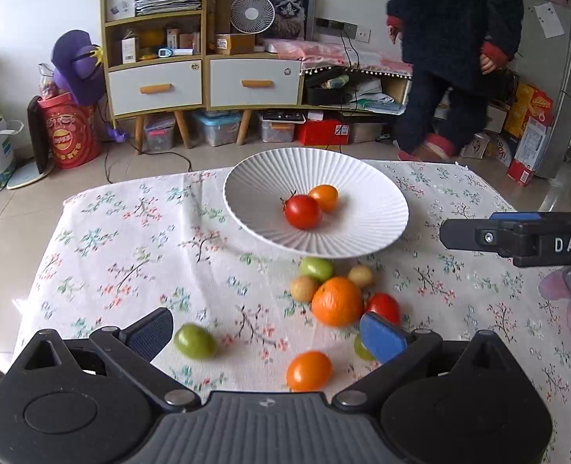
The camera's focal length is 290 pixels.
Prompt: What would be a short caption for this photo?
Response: Robot gripper over a table of small fruits

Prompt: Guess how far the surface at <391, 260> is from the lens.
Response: Approx. 29.8 cm

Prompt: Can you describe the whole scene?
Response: A black gripper reaches over a table covered with a flower-patterned cloth, where small round red, orange, green and brownish items are scattered. A white bowl holding a red item and an orange one sits further back. Behind the table are a cabinet with white drawers, storage boxes on the floor and a person in dark clothes.

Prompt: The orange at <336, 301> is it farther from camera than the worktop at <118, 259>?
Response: No

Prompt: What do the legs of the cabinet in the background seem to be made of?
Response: They seem to be made of wood.

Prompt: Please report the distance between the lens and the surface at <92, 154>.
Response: Approx. 101.9 cm

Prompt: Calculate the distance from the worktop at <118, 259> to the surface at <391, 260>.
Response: Approx. 28.5 cm

